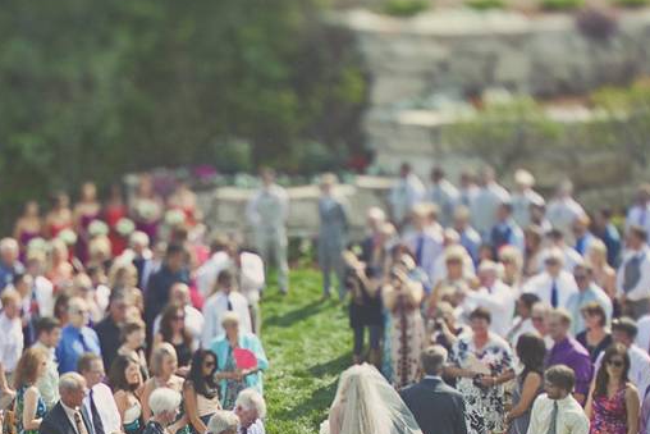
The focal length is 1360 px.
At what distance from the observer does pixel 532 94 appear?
77.9 feet

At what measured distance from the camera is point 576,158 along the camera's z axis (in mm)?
21312

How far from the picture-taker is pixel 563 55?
78.9 ft

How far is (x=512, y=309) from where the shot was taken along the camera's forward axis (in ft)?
44.2

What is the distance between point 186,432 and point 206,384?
0.43 m

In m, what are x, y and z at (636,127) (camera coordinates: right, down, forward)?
(4.80, -1.38, 21.23)

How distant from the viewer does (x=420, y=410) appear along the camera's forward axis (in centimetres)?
1001

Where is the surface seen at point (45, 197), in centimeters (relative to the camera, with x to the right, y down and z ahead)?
(-445, -31, 2166)

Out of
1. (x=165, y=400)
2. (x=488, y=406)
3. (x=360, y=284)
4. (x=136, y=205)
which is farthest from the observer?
(x=136, y=205)

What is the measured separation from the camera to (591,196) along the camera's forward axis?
2133cm

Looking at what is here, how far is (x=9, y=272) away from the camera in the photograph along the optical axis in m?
14.3

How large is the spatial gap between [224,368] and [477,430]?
7.29 ft

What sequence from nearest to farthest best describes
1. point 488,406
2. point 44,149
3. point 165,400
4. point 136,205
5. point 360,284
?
1. point 165,400
2. point 488,406
3. point 360,284
4. point 136,205
5. point 44,149

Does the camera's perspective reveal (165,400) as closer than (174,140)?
Yes

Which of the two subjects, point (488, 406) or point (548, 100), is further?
point (548, 100)

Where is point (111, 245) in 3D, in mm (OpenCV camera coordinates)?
(-2664, 352, 17002)

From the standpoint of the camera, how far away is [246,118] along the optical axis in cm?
2338

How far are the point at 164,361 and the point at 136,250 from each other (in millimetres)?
4683

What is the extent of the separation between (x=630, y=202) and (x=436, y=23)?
16.6 ft

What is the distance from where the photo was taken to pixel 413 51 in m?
23.5

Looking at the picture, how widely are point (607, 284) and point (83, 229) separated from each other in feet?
21.7

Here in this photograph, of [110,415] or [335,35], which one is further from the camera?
[335,35]

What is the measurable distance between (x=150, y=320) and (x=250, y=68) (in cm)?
1036
